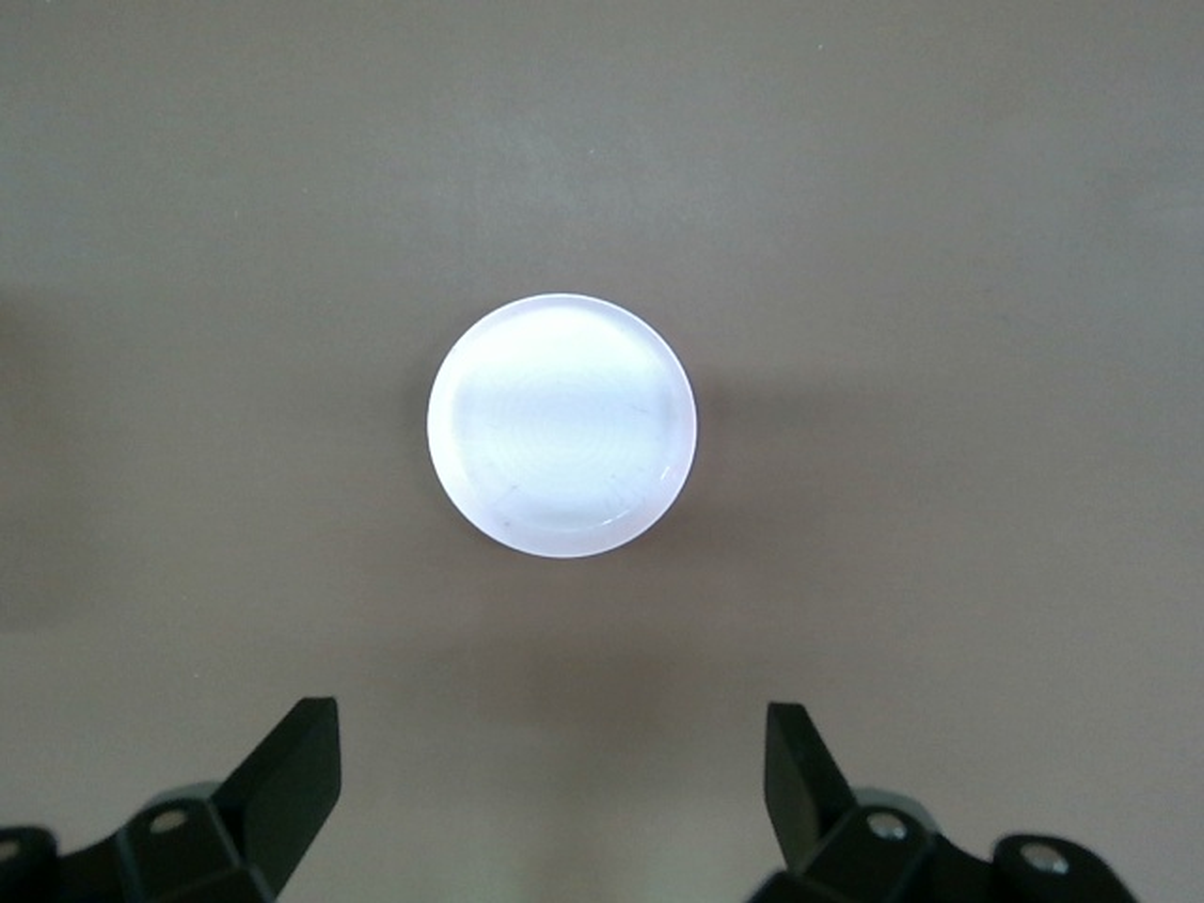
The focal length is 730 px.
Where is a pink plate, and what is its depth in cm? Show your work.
Pixel: (561, 424)
Edge pixels: (427, 426), (697, 426)
Apparent size = 697 - 427 = 270 px
True size ≈ 18.7 cm
Depth = focal length × true size / apparent size = 730 × 18.7 / 270 = 50.6 cm
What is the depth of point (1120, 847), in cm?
59.8
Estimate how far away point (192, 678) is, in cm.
56.2
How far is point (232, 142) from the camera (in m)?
0.47
